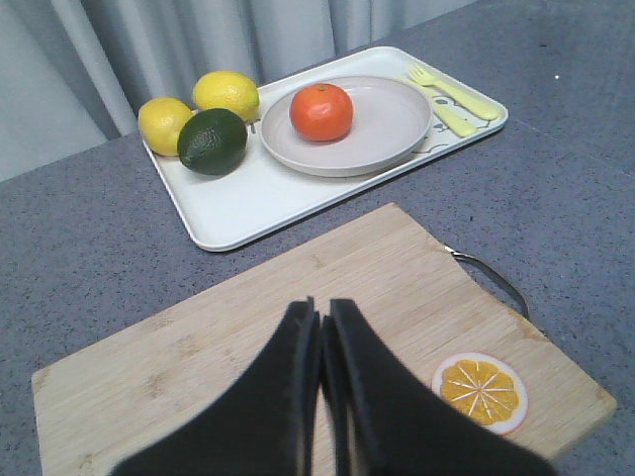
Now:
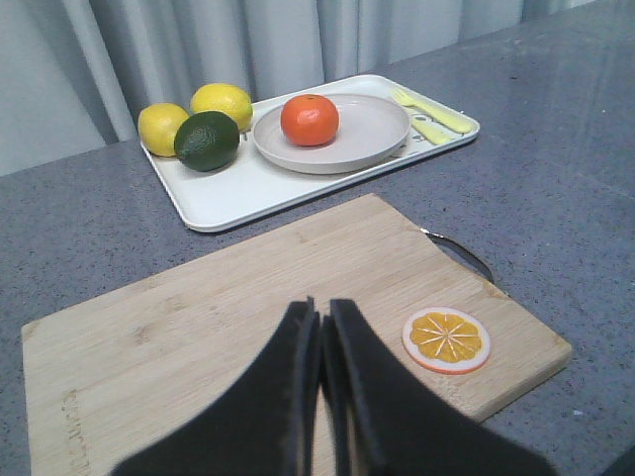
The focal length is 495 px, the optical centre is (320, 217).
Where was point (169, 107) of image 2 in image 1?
[170, 104]
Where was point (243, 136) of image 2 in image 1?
[250, 128]
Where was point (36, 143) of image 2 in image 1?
[34, 145]
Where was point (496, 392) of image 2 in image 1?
hidden
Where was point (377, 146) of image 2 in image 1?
[396, 138]
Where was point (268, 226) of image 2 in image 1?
[282, 242]
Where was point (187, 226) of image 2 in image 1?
[196, 245]
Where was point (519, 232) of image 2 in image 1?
[554, 248]
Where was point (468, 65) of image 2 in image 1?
[492, 29]
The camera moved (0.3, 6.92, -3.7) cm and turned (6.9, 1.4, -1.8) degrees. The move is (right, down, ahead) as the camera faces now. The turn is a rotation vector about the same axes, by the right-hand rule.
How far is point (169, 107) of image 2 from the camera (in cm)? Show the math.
Match in image 1: (170, 104)
Lens distortion: small
Without the rotation = (170, 104) rotated by (-6.9, -1.4, 1.8) degrees = (163, 160)
Disparity in y = 160 - 107 = 53 px
Pixels from centre = 160 - 217 = -57 px
Depth = (focal length · move down - pixels from centre · move ahead) / disparity = (495 · 6.92 - (-57) · (-3.7)) / 53 = (3425.4 - 210.9) / 53 = 3214.5 / 53 = 60.7 cm
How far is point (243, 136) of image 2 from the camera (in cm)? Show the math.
Match in image 1: (250, 128)
Lens distortion: small
Without the rotation = (250, 128) rotated by (-6.9, -1.4, 1.8) degrees = (241, 186)
Disparity in y = 186 - 136 = 50 px
Pixels from centre = 186 - 217 = -31 px
Depth = (focal length · move down - pixels from centre · move ahead) / disparity = (495 · 6.92 - (-31) · (-3.7)) / 50 = (3425.4 - 114.7) / 50 = 3310.7 / 50 = 66.2 cm
